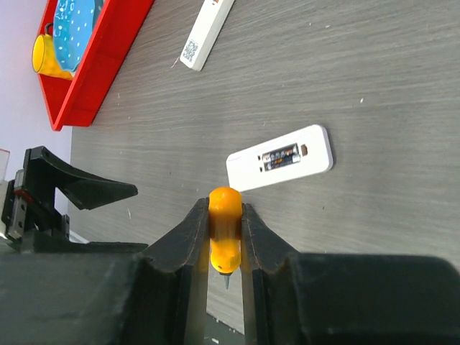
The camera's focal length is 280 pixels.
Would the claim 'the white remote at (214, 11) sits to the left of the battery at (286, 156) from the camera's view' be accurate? yes
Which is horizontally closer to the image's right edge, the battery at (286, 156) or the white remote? the battery
